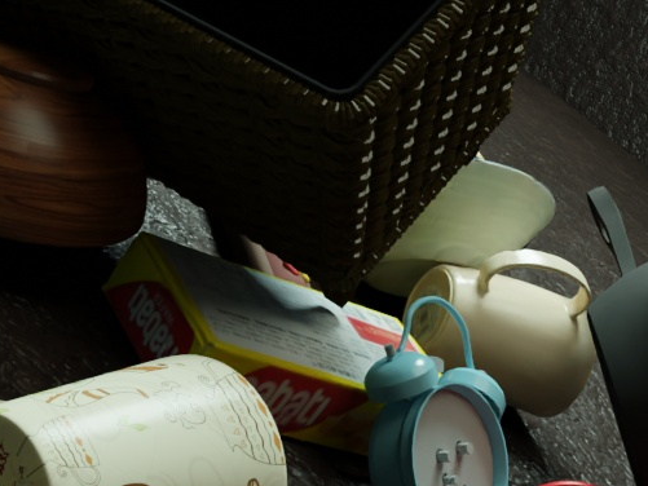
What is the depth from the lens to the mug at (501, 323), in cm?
77.6
